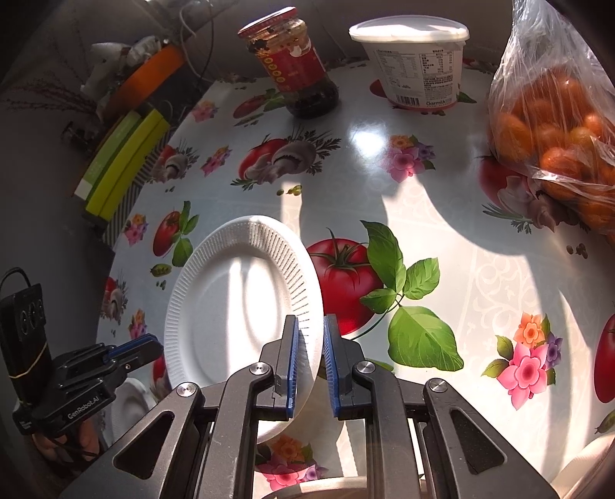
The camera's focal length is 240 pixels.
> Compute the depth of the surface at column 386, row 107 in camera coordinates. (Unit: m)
0.203
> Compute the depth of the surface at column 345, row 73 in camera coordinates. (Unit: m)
0.265
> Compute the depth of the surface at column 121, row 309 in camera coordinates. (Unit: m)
0.278
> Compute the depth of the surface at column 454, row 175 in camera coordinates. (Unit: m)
0.145
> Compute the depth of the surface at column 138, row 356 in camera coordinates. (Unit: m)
0.149
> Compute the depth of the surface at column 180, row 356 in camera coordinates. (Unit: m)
0.177
